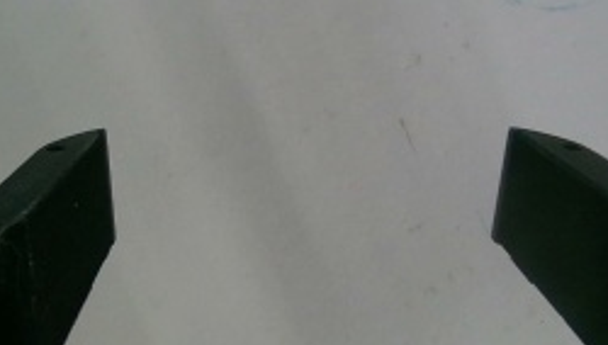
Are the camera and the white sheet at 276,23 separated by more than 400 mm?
nope
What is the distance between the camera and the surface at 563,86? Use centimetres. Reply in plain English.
The depth of the surface at 563,86 is 23.5 cm.
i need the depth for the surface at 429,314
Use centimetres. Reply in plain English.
The camera is separated from the surface at 429,314 by 23.5 cm.
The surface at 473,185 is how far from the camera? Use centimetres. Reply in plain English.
The range from the camera to the surface at 473,185 is 23.2 cm.
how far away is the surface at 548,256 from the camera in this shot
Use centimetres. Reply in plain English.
The surface at 548,256 has a depth from the camera of 9.5 cm.
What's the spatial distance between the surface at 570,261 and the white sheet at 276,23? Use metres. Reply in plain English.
Between the surface at 570,261 and the white sheet at 276,23, the distance is 0.153 m.
